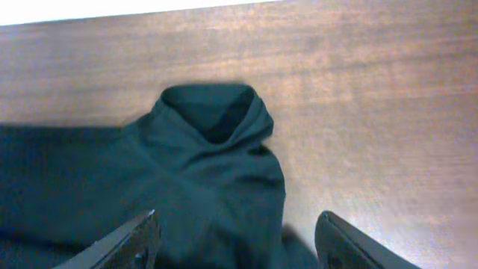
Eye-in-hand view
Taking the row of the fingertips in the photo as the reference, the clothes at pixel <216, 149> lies above it.
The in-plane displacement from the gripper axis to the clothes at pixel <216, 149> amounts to 2.4 cm left and 6.0 cm down.
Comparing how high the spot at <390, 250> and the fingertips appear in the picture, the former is lower.
